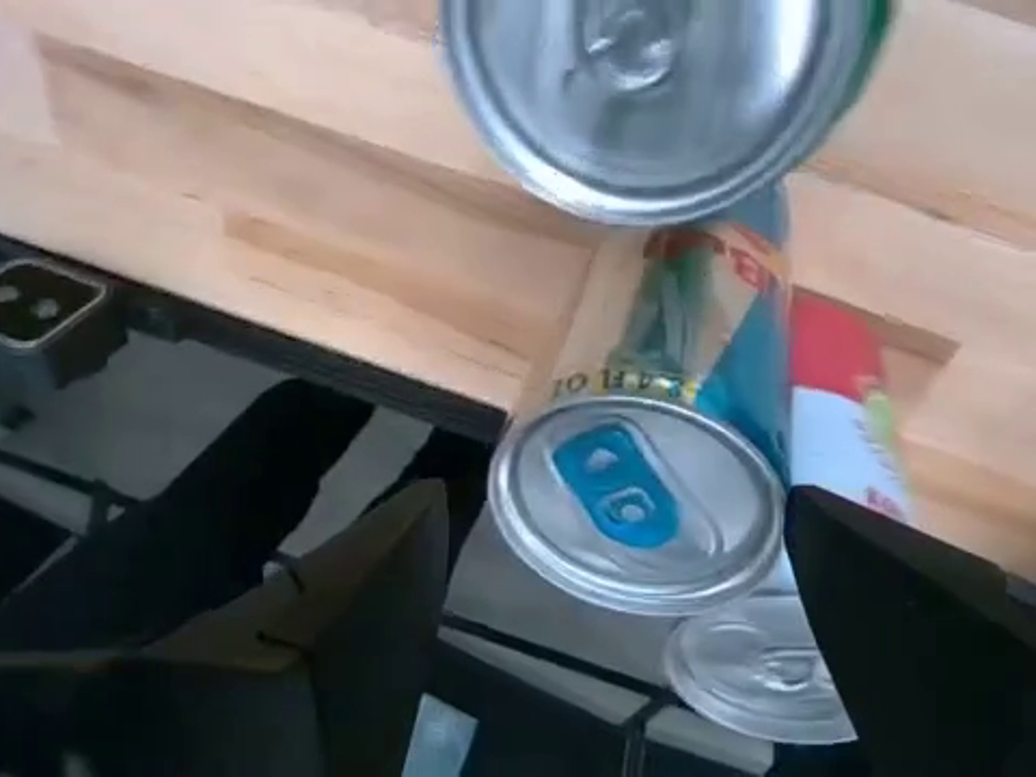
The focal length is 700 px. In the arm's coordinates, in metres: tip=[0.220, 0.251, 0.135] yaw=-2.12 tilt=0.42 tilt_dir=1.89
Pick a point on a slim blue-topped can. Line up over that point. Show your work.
Slim blue-topped can: pixel (637, 508)
Spot straight below the gripper: (649, 467)
Offset right in the image ≈ -0.001 m
Offset up in the image ≈ -0.009 m
Image right, in the arm's axes = (cos(yaw), sin(yaw)) = (cos(-2.12), sin(-2.12)) = (-0.522, -0.853)
Image up, in the arm's axes = (-sin(yaw), cos(yaw)) = (0.853, -0.522)
Move = offset right * image right + offset up * image up = -0.001 * (-0.522, -0.853) + (-0.009) * (0.853, -0.522) = (-0.007, 0.006) m
Target = tip + move = (0.220, 0.251) + (-0.007, 0.006) = (0.213, 0.257) m
Distance to move = sqrt((-0.007)^2 + 0.006^2) = 0.009 m
Lined up already (within 0.02 m)? 0.009 < 0.02, so yes
